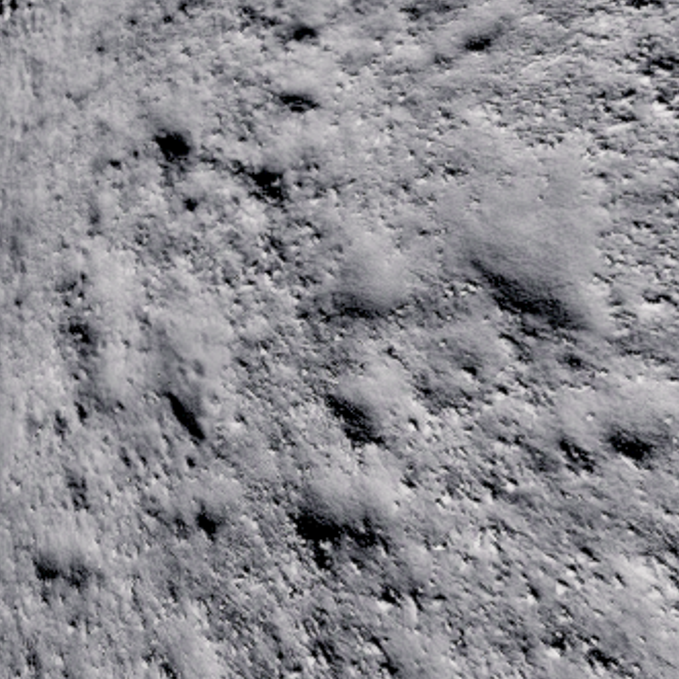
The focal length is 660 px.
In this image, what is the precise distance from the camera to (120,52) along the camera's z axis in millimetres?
11139

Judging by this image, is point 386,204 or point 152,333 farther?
point 152,333

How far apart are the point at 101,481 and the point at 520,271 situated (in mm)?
5620

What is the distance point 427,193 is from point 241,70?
13.0ft

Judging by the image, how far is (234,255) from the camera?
317 inches

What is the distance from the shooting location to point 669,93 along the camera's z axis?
5.81 meters

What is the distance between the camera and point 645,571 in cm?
520

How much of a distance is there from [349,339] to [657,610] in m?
3.20

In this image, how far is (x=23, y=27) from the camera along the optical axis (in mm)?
14475

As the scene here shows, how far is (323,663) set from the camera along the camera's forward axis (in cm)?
620

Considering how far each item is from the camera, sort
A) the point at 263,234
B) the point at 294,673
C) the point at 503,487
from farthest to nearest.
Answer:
the point at 263,234 → the point at 294,673 → the point at 503,487

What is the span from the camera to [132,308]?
8.89 meters

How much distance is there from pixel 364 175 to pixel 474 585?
411cm

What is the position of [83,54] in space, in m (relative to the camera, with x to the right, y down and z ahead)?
(-5.18, -5.79, 12.02)

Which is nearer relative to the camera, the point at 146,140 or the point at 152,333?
the point at 152,333

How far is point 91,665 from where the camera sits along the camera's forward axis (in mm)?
7543

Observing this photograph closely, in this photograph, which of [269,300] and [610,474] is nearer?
[610,474]

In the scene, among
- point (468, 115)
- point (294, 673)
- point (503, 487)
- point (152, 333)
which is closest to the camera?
point (503, 487)

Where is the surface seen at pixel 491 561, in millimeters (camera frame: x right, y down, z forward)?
(1117, 1680, 5711)

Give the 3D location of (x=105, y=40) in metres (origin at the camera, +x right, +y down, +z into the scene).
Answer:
(-4.55, -5.86, 11.62)

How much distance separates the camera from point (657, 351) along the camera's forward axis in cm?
546

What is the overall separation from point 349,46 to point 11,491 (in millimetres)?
7766

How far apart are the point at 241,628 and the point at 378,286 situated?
3.60 meters
